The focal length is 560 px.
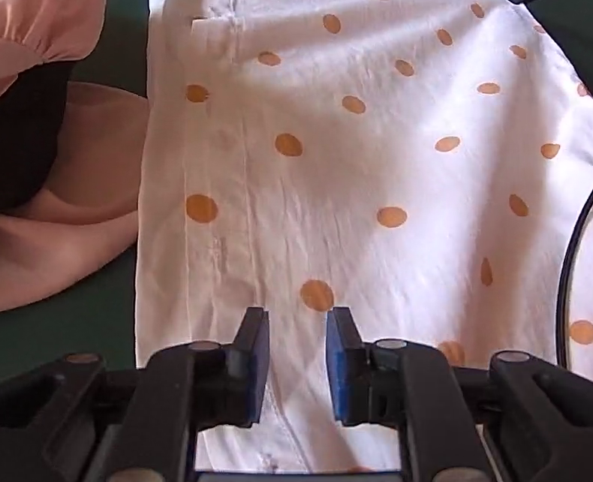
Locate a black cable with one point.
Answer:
(580,227)

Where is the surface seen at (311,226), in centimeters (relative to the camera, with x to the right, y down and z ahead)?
(0.6, -0.6, 23.4)

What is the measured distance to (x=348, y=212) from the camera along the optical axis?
0.791 feet

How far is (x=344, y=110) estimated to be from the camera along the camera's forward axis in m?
0.28

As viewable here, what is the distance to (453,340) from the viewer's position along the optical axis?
0.677 feet

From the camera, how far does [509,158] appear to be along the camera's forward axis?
282 mm

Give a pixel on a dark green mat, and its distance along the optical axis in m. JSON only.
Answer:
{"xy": [115, 40], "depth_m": 0.291}

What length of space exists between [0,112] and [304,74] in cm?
16.3

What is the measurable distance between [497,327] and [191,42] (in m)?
0.21

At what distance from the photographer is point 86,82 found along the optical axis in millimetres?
266

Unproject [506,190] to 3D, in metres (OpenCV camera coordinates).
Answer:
(0.105, -0.024, 0.266)

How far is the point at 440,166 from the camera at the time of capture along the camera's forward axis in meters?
0.27

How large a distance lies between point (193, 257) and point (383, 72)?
16.8 cm

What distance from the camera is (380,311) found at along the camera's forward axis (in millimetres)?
212

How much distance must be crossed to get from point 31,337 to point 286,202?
11.9cm

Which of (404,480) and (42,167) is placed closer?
(404,480)

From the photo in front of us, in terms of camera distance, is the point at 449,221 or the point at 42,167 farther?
the point at 449,221

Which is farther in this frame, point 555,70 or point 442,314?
point 555,70

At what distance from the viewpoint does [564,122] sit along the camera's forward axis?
0.31 meters
